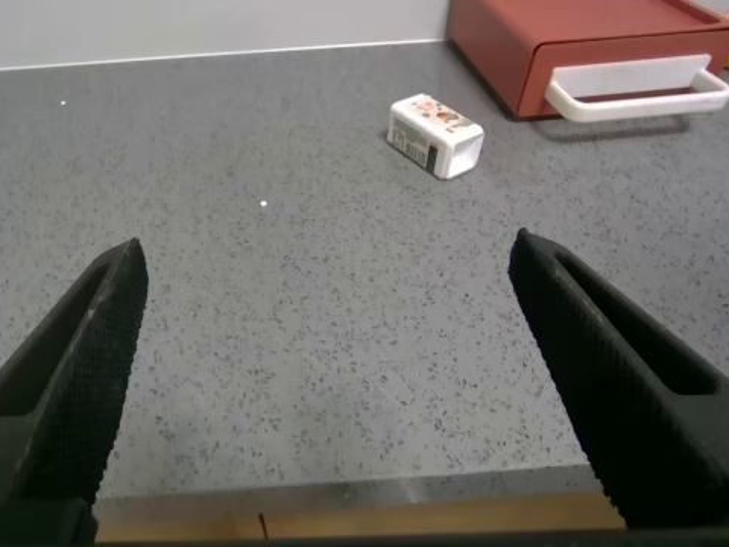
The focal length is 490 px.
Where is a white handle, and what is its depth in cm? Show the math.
Pixel: (650, 75)
Endpoints: (547, 97), (721, 81)
Apparent size = sqrt((721 - 547)**2 + (97 - 81)**2) = 175 px
Real size ~ 15.4 cm
Distance = focal length * real size / apparent size = 490 * 15.4 / 175 = 43.1 cm
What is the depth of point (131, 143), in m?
0.494
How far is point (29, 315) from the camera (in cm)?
34.0
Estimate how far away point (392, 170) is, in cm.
44.4
